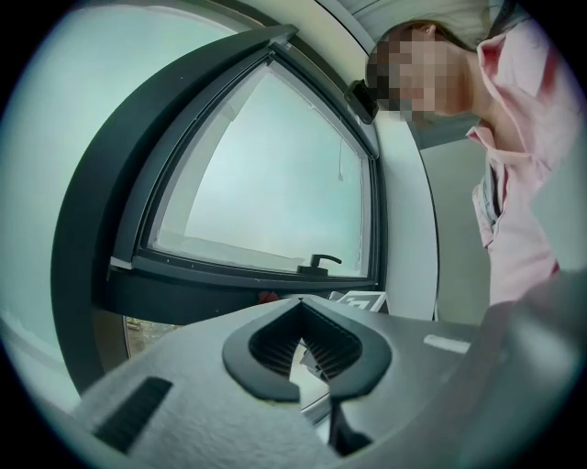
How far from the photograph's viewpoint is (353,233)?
64.5 cm

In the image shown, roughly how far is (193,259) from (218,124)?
12.79 inches

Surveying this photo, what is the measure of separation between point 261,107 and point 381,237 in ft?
2.51

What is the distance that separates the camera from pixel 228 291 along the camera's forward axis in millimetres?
210

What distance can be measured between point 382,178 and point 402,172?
124 millimetres

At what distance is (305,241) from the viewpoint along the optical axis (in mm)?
428

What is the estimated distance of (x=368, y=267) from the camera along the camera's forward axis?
63.4cm

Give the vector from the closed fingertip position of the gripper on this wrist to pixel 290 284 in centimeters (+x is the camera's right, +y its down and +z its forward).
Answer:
(-2.2, 5.7, 16.8)

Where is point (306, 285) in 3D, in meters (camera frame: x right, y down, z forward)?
(0.022, 0.124, 0.308)

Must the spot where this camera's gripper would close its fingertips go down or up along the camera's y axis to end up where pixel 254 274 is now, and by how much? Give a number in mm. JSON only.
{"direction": "down", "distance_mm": 27}

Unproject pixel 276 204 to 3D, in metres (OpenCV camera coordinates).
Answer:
(-0.056, -0.074, 0.370)

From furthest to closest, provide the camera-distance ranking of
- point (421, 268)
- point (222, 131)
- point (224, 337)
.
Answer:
1. point (421, 268)
2. point (222, 131)
3. point (224, 337)

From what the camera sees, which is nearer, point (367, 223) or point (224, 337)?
point (224, 337)

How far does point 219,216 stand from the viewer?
0.27 meters

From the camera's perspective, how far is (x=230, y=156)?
292 millimetres

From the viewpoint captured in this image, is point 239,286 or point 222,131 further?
point 222,131

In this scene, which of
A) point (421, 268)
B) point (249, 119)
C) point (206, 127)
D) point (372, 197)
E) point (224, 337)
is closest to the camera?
point (224, 337)

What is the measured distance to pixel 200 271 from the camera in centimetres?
17.7

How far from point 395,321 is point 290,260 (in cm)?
32.8

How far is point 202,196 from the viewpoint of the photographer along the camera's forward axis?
250 mm

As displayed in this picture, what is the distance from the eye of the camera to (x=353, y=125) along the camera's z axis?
22.94 inches

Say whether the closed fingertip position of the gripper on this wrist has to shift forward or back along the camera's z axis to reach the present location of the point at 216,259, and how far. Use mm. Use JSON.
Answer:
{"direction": "forward", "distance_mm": 152}

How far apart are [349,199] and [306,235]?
1.173ft

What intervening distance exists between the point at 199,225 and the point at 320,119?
69.3 centimetres

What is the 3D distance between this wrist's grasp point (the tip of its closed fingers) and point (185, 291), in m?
0.19

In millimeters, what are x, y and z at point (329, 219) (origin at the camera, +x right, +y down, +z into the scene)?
(125, -48, 523)

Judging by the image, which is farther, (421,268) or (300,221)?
(421,268)
